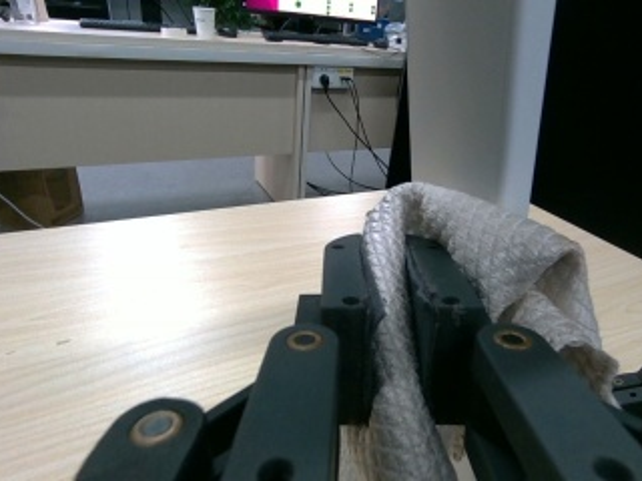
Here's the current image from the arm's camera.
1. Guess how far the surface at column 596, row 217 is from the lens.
Estimated at 120.7 cm.
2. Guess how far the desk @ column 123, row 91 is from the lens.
Estimated at 148.7 cm.
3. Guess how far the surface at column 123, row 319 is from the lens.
Estimated at 36.6 cm.
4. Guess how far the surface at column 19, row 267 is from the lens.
Estimated at 42.3 cm.
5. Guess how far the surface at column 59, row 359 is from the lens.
Estimated at 32.4 cm.
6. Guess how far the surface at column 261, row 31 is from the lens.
Estimated at 181.6 cm.
